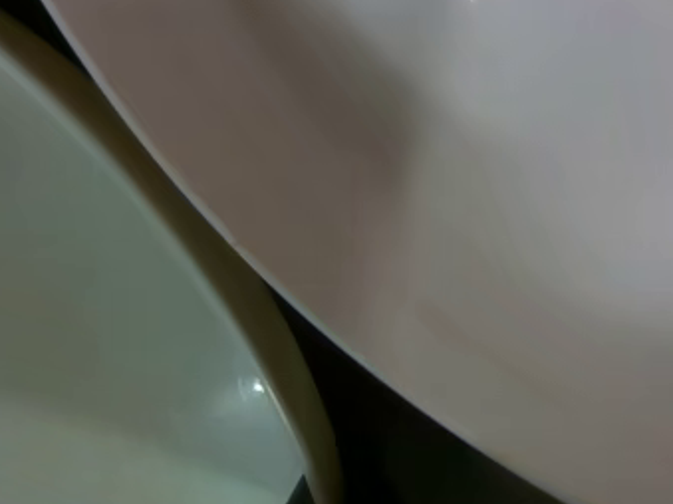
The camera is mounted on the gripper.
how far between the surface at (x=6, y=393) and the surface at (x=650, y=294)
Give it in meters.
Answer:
~0.113 meters
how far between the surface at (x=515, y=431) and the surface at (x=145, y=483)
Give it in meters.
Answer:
~0.070 meters
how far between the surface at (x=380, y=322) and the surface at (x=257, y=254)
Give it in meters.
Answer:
~0.019 meters
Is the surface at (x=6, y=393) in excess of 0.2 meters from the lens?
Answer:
no
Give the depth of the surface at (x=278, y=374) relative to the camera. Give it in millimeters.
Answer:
~92 millimeters
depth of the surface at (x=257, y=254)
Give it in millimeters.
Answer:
~89 millimeters
